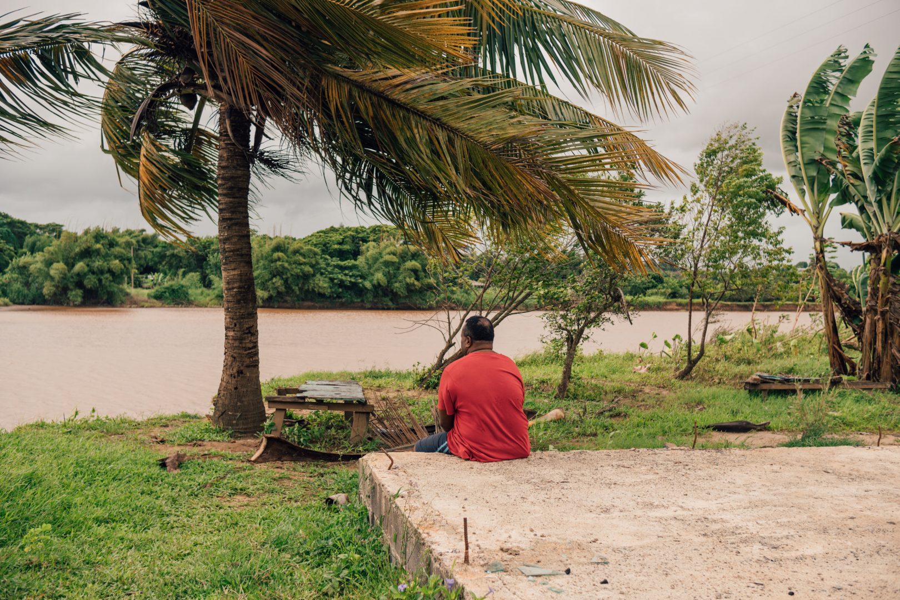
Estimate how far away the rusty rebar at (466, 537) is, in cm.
244.3
